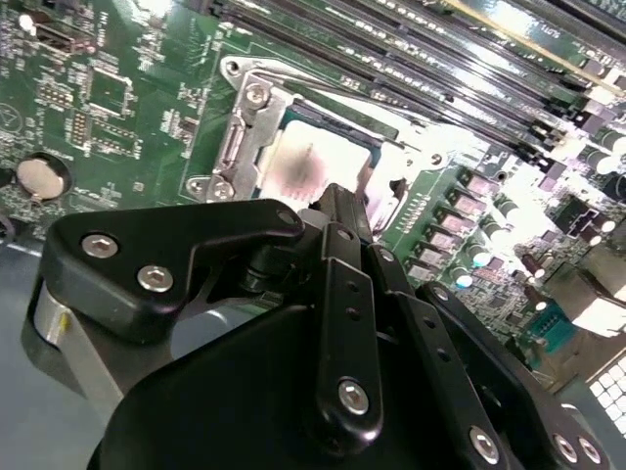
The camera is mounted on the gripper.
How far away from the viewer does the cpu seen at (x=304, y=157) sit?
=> 0.165 metres
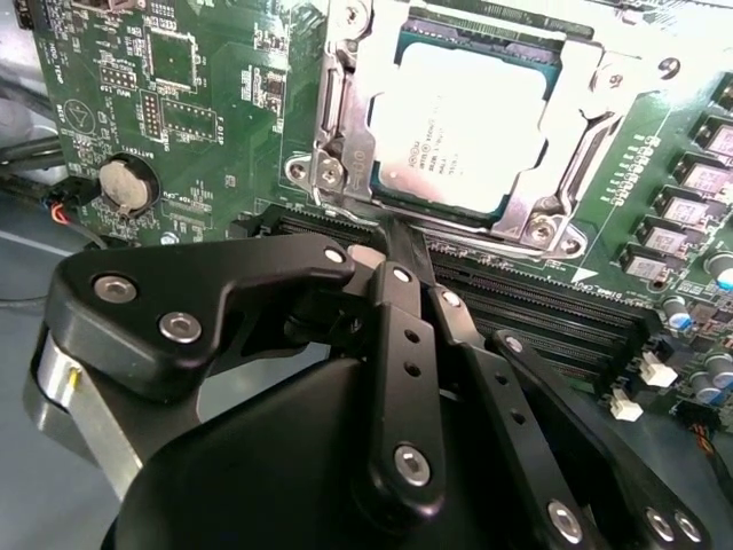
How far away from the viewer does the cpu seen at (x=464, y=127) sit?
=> 0.129 metres
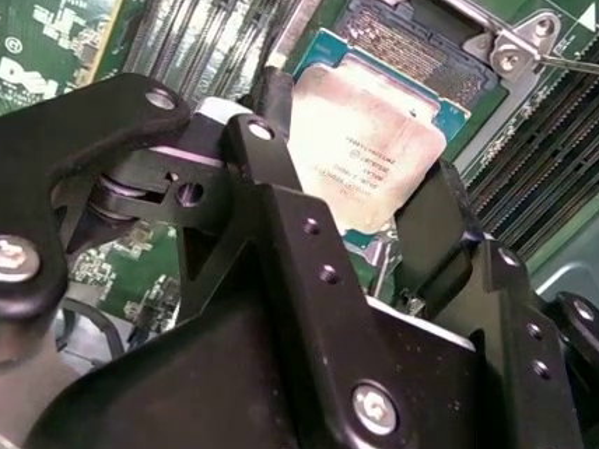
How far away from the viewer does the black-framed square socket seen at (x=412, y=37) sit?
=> 0.161 metres
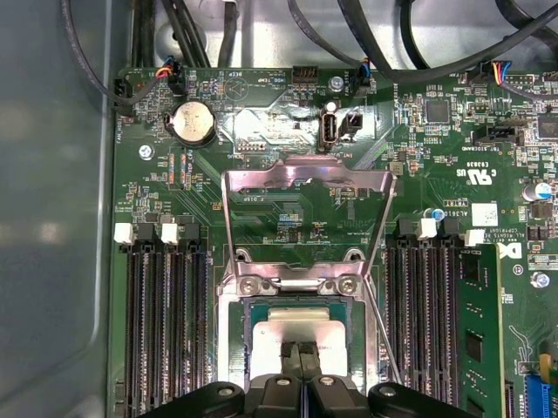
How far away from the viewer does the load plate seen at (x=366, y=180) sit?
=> 0.123 metres
